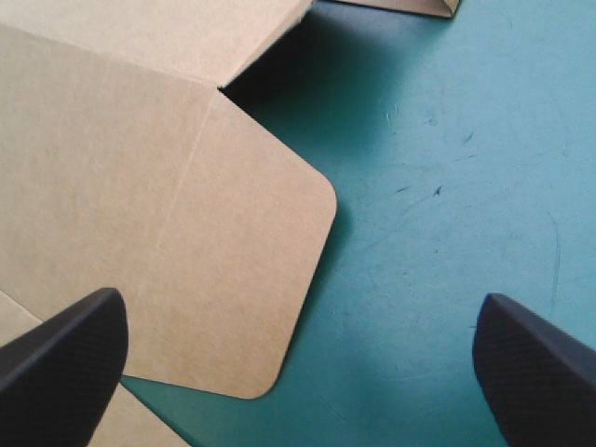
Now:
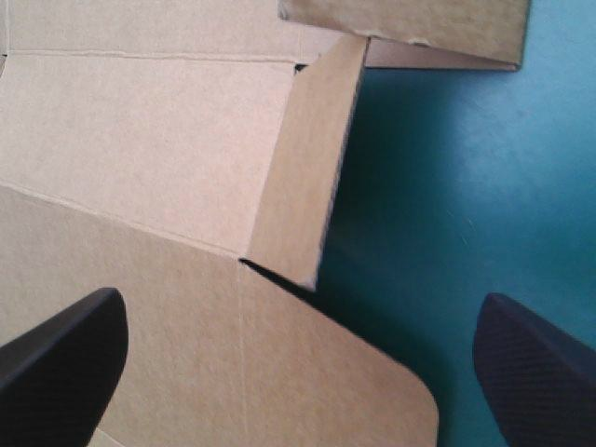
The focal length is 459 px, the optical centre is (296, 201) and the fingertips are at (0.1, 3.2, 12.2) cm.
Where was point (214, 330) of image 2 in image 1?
[167, 150]
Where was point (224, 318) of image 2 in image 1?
[183, 138]
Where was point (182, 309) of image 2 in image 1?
[144, 132]
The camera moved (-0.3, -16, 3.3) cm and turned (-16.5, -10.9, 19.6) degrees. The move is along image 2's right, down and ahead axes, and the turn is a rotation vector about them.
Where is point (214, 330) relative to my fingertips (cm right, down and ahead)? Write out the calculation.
In image 1: (167, 150)
Lens distortion: small
Corrected for the turn = (167, 150) rotated by (16.5, 10.9, -19.6) degrees = (219, 49)
Shift in y = 49 - 330 = -281 px
Pixels from centre = 49 - 201 = -152 px
Depth = (focal length * move down - pixels from centre * move ahead) / shift = (459 * (-16) - (-152) * 3.3) / (-281) = (-7344 - (-501.6)) / (-281) = -6842.4 / (-281) = 24.4 cm
Right of the camera = (x - centre x) * depth / focal length = (214 - 296) * 24.4 / 459 = -4.4 cm
Down from the camera = (y - centre y) * depth / focal length = (330 - 201) * 24.4 / 459 = 6.9 cm
From the fingertips = (right, down, depth) - fingertips = (-4.4, 6.9, 24.4) - (0.1, 3.2, 12.2) = (-4.5, 3.7, 12.2) cm
Is that point where the fingertips would close? no
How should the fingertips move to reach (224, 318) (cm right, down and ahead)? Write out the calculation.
In image 1: (183, 138)
Lens distortion: small
Corrected for the turn = (183, 138) rotated by (16.5, 10.9, -19.6) degrees = (228, 31)
Shift in y = 31 - 318 = -287 px
Pixels from centre = 31 - 201 = -170 px
Depth = (focal length * move down - pixels from centre * move ahead) / shift = (459 * (-16) - (-170) * 3.3) / (-287) = (-7344 - (-561)) / (-287) = -6783 / (-287) = 23.6 cm
Right of the camera = (x - centre x) * depth / focal length = (224 - 296) * 23.6 / 459 = -3.7 cm
Down from the camera = (y - centre y) * depth / focal length = (318 - 201) * 23.6 / 459 = 6.0 cm
From the fingertips = (right, down, depth) - fingertips = (-3.7, 6.0, 23.6) - (0.1, 3.2, 12.2) = (-3.8, 2.8, 11.4) cm
Is that point where the fingertips would close? no
